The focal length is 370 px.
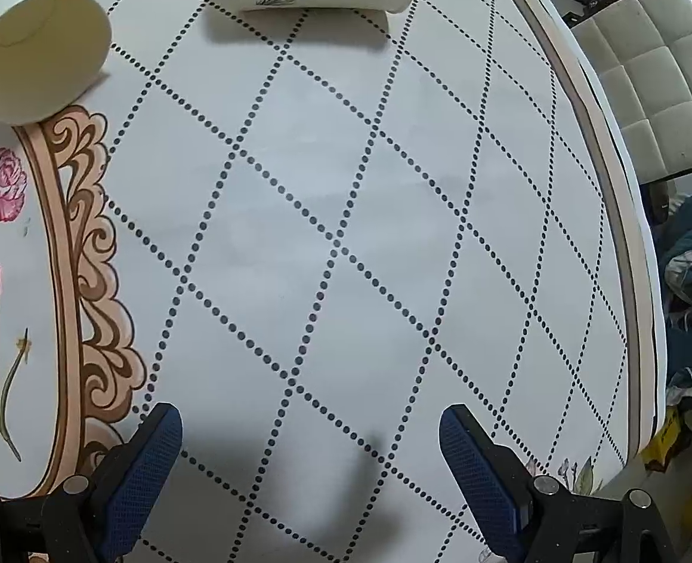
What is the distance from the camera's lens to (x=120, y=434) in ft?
0.419

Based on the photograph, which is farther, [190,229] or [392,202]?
[392,202]

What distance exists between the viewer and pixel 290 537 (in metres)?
0.143

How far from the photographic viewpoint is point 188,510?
132 millimetres

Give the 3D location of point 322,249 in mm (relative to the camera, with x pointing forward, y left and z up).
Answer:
(157, 10, 14)

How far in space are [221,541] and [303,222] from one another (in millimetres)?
154

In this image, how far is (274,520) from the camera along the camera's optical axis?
0.142 meters

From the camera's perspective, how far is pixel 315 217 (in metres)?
0.157

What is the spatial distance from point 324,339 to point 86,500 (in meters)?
0.112

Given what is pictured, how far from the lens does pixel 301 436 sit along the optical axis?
0.487 ft

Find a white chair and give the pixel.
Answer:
[671, 82]

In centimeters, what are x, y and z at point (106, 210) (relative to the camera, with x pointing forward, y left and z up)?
(13.4, 10.3, 3.3)

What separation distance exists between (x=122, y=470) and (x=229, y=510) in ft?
0.299

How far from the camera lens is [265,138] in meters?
0.154

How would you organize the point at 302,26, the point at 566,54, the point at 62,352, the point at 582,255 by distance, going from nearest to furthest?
the point at 62,352, the point at 302,26, the point at 582,255, the point at 566,54

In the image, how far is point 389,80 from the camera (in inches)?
6.82

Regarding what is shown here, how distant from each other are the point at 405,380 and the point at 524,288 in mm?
84

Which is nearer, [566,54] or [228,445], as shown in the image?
[228,445]
